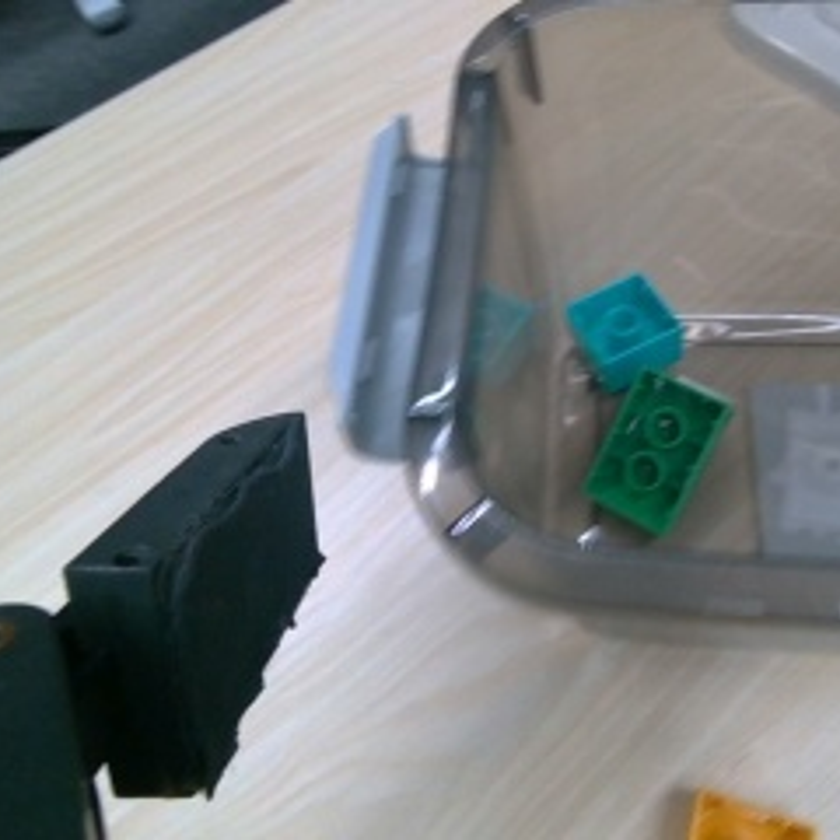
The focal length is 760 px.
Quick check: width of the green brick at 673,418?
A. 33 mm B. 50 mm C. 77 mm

A

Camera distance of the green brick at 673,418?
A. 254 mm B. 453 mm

A

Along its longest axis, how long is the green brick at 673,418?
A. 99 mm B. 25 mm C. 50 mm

C

